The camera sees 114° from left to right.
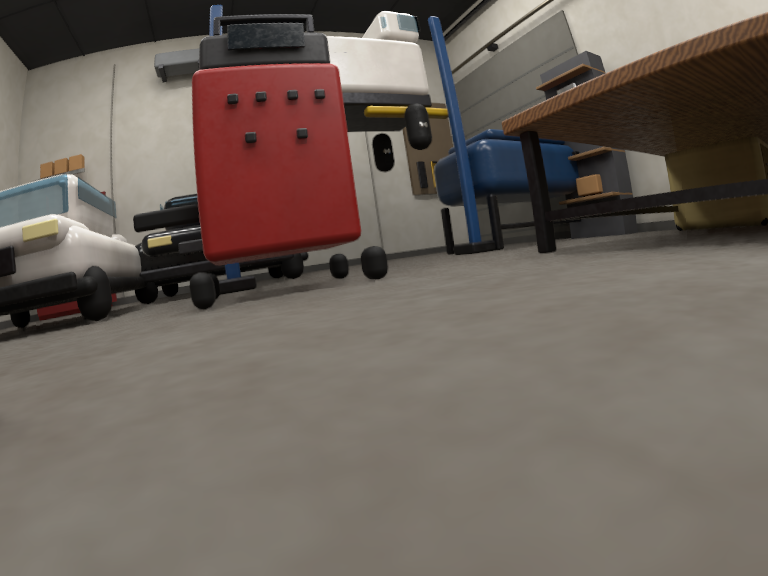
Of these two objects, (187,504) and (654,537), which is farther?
(187,504)

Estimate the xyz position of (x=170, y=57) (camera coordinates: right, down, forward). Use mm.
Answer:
(-3663, -3955, 5126)

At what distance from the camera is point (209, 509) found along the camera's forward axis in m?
0.188

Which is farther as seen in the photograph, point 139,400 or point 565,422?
point 139,400

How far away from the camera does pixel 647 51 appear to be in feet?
11.269

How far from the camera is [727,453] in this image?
14.3 cm

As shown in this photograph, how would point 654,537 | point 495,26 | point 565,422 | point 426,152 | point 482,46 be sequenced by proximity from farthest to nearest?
point 426,152 → point 482,46 → point 495,26 → point 565,422 → point 654,537

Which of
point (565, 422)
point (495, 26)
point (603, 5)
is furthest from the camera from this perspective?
point (495, 26)

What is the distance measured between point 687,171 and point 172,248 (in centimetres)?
518.1

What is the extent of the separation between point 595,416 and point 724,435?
0.315ft

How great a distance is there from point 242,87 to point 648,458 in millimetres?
2155

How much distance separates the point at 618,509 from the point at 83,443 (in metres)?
0.428

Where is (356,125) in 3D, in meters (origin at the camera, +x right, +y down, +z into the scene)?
(-0.330, -1.951, 4.369)

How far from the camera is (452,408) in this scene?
30.3 cm

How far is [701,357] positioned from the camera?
276 millimetres

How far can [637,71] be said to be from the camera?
4.375 feet

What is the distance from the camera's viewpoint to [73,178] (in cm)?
230.8

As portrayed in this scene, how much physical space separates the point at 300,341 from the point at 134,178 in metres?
6.679

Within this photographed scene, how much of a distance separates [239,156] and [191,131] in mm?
5313

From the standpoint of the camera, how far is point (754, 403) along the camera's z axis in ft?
0.570

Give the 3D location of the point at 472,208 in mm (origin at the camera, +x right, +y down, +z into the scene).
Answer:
(976, -876, 4138)

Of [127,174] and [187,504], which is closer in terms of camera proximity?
[187,504]

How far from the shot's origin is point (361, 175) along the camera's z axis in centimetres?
709.5
